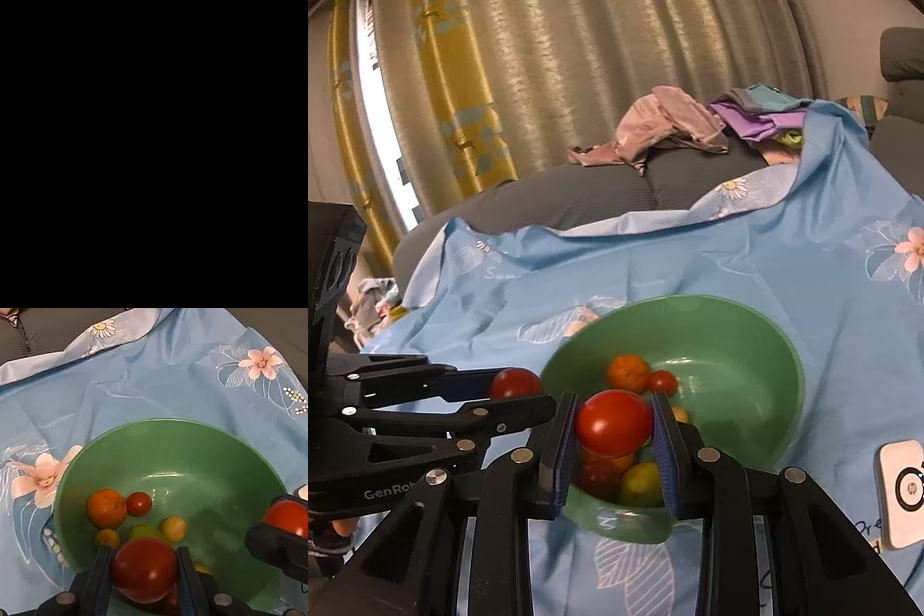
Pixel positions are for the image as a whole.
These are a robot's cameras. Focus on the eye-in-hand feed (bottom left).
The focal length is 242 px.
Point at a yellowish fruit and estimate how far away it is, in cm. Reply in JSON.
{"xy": [173, 527], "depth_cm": 23.5}
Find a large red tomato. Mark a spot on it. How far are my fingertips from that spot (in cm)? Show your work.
Where the fingertips would meet: pixel (146, 555), depth ≈ 13.1 cm
Large red tomato: pixel (144, 574), depth ≈ 9.7 cm
Ahead = object depth - fingertip depth = 9.7 - 13.1 = -3.4 cm
Right of the fingertips ≈ -0.1 cm
Down from the fingertips ≈ -0.1 cm
Total distance = √(ahead² + right² + down²) = √((-3.4)² + (-0.1)² + (-0.1)²) = 3.4 cm
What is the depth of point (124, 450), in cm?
25.6
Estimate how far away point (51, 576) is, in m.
0.217
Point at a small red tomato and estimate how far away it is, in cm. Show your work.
Location: (139, 504)
Opposite edges: (136, 491), (141, 516)
Size in pixels = √((141 - 136)² + (516 - 491)²) = 25 px
Real size ≈ 2.7 cm
Depth = focal length · real size / size in pixels = 242 · 2.7 / 25 = 26.1 cm
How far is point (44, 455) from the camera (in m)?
0.302
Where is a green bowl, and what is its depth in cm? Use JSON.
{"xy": [170, 425], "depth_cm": 25.8}
